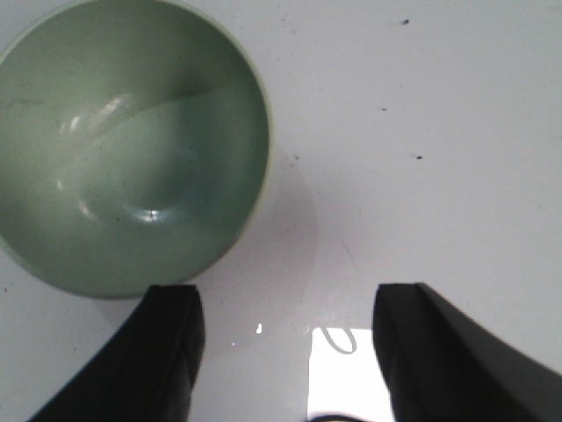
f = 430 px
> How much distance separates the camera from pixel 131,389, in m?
0.078 m.
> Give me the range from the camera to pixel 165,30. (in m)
0.220 m.
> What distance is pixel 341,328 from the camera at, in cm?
24.1 cm.
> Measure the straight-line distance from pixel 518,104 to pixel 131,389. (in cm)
25.9 cm.
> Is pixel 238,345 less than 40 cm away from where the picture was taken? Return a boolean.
True
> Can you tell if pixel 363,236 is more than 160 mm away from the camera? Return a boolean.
True
